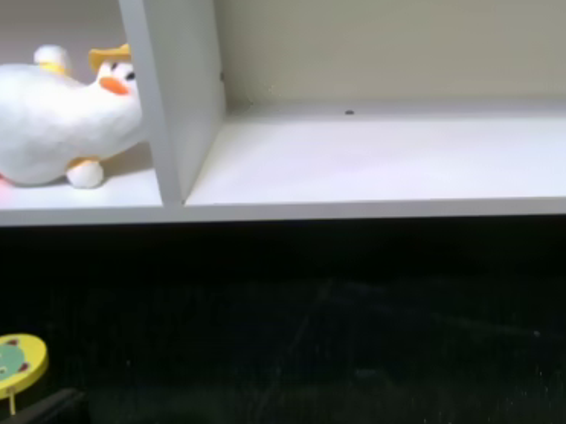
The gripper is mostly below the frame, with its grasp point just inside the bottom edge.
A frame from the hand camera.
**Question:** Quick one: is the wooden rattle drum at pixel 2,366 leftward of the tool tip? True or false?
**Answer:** true

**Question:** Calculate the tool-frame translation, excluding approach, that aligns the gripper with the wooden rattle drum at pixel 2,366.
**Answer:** The gripper should go 202 mm to the left and 130 mm down.

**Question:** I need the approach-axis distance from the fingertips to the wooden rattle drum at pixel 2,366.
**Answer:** 154 mm along the approach axis.

